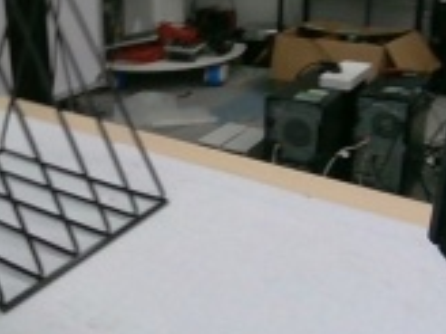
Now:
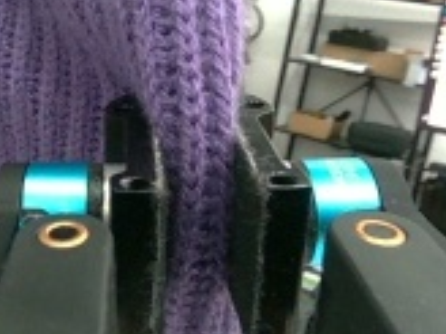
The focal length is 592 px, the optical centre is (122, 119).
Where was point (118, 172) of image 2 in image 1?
out of view
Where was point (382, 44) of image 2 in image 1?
out of view
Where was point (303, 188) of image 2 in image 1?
on the gripper
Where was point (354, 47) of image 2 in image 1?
out of view
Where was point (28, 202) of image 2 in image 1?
out of view
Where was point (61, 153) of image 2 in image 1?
out of view
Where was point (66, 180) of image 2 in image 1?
out of view
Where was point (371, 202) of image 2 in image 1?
out of view
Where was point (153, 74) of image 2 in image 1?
out of view
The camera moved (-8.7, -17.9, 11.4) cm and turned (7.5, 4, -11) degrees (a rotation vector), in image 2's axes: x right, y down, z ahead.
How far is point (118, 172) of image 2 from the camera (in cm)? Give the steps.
Same point in image 1: out of view, so can't triangulate
Estimated depth ≈ 8.8 cm
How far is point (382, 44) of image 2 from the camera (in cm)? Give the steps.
Same point in image 1: out of view, so can't triangulate
Estimated depth ≈ 292.2 cm
